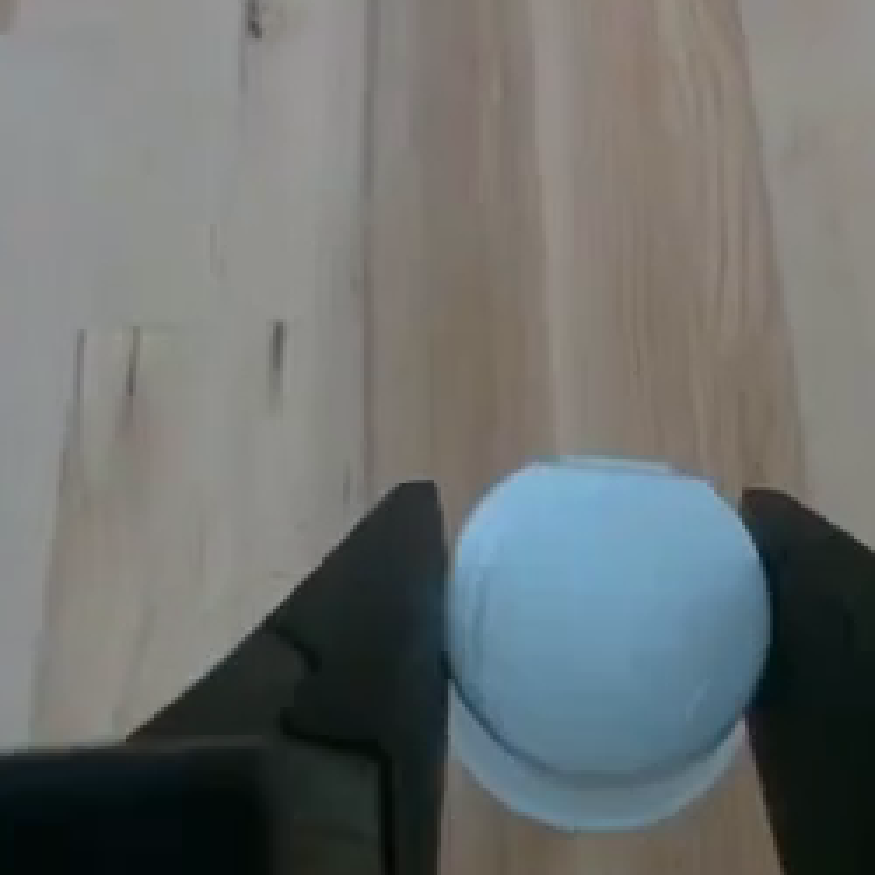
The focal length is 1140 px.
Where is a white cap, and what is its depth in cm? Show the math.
Position in the image: (607, 586)
Endpoints: (609, 463), (609, 827)
Size in pixels = 827 - 463 = 364 px
True size ≈ 2.9 cm
Distance = focal length * true size / size in pixels = 1140 * 2.9 / 364 = 9.1 cm
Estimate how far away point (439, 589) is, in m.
0.081
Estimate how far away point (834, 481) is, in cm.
19.7
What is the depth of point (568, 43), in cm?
23.5
